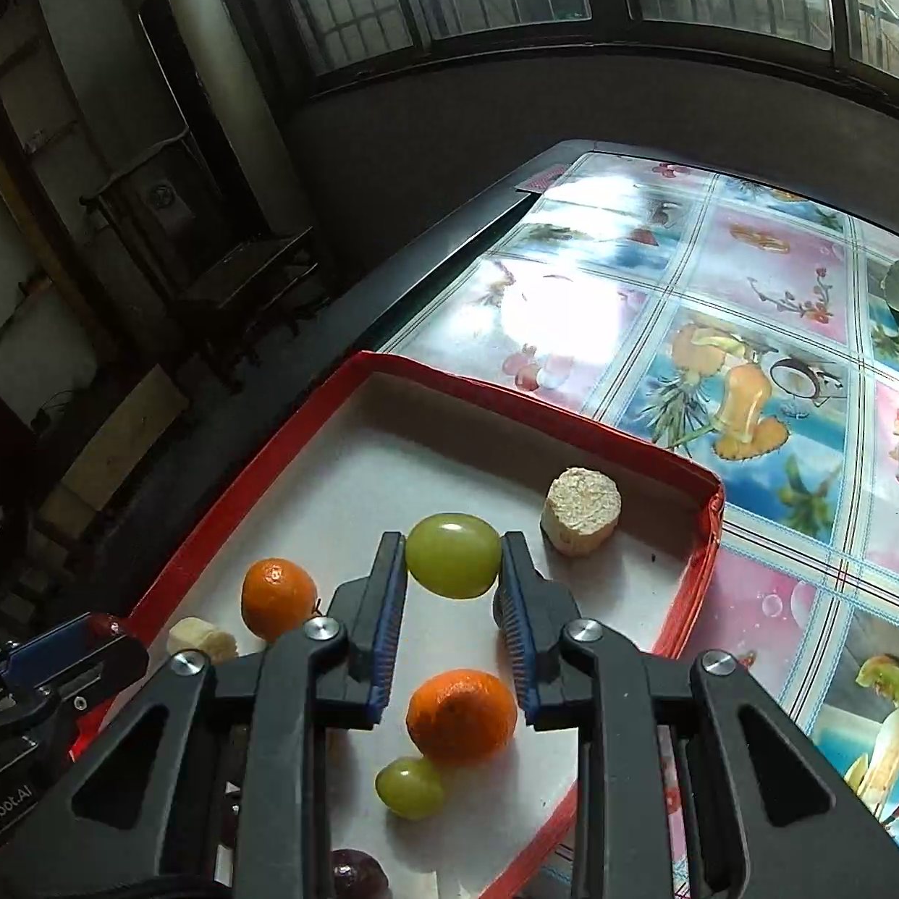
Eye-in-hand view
Which is the far one, the tray located at (391, 443) or the green grape located at (452, 551)? Answer: the tray
Quick check: the green grape located at (452, 551) wider than 4.1 centimetres? (yes/no) Answer: no
distance the green grape located at (452, 551) and the tray located at (391, 443)
No need to be exact. Answer: 13 centimetres
